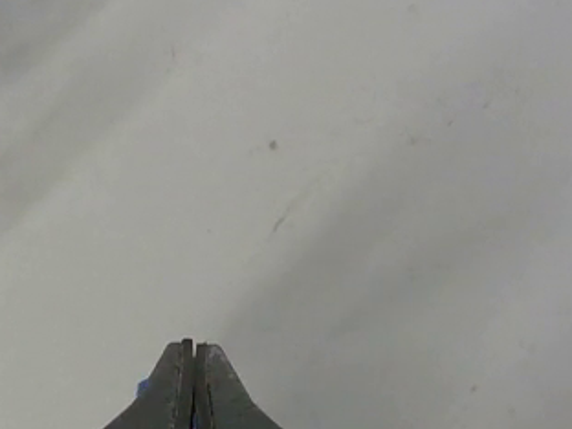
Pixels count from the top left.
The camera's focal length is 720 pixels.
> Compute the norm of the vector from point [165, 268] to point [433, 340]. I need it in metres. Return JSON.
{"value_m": 0.107}
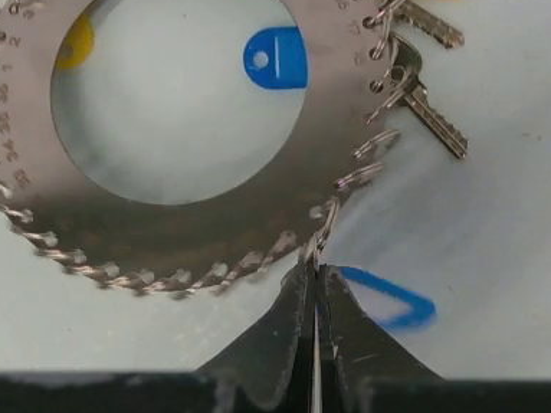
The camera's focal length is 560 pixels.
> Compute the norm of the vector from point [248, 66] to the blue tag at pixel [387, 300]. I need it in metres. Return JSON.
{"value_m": 0.099}
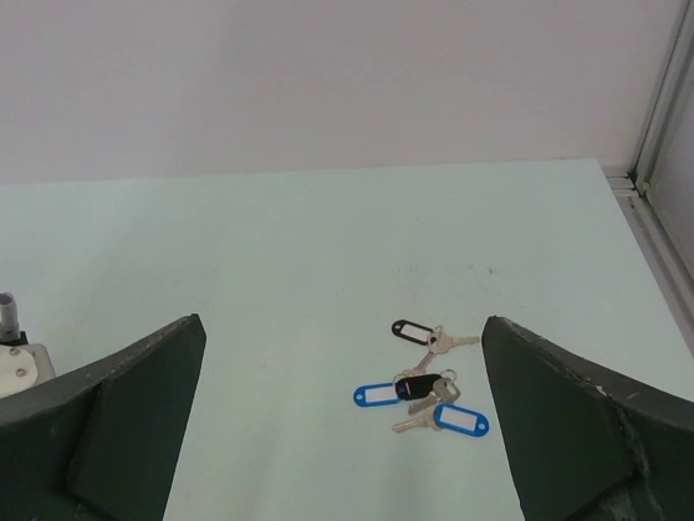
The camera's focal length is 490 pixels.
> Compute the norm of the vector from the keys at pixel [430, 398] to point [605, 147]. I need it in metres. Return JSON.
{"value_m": 0.480}
